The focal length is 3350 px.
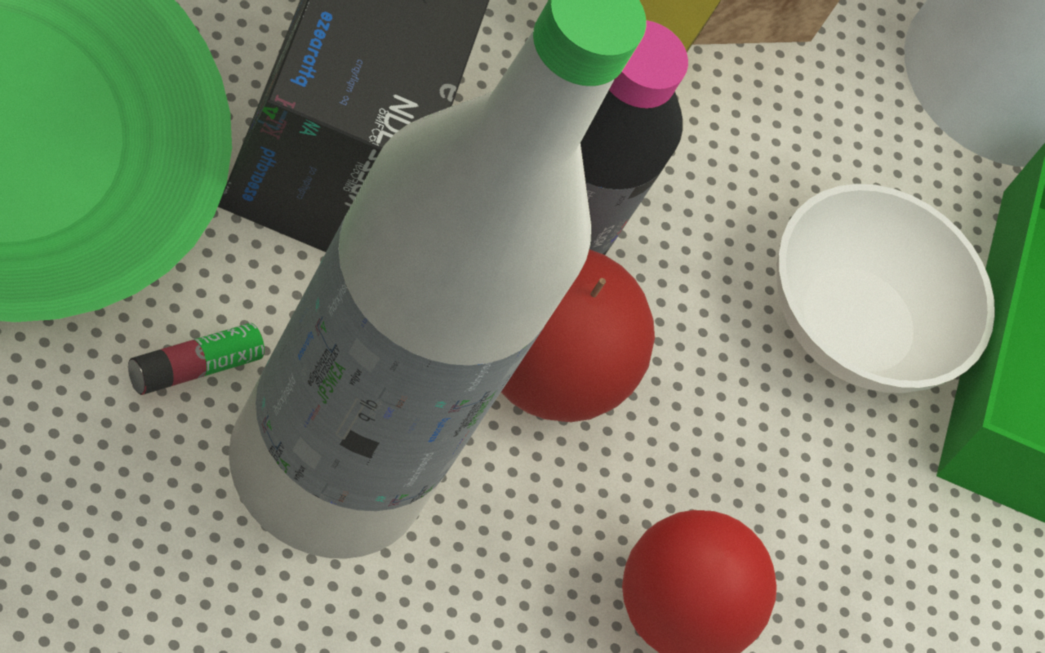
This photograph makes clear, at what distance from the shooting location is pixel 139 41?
129.6 cm

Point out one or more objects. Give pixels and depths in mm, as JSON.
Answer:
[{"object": "ball", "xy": [699, 584], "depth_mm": 1207}, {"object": "bottle", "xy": [430, 295], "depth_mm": 1071}]

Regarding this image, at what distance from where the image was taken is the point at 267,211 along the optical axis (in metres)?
1.276

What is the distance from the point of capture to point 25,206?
1.252 metres

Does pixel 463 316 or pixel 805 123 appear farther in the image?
pixel 805 123

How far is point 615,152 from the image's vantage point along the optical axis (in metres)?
1.239

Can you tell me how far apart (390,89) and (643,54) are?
95 mm

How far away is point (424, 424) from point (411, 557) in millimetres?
111

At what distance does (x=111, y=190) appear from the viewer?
49.85 inches

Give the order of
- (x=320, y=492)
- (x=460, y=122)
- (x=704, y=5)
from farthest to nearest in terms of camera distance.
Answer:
1. (x=704, y=5)
2. (x=320, y=492)
3. (x=460, y=122)

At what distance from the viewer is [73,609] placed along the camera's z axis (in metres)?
1.182

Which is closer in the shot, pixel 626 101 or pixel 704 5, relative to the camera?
pixel 626 101

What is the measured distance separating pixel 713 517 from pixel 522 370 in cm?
9.0

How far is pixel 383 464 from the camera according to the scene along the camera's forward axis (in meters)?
1.161

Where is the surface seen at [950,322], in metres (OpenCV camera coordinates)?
(0.173, -0.001, 1.351)

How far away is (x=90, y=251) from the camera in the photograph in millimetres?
1243

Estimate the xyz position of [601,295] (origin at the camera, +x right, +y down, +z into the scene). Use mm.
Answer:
(29, -11, 1244)

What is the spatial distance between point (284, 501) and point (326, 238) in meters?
0.125
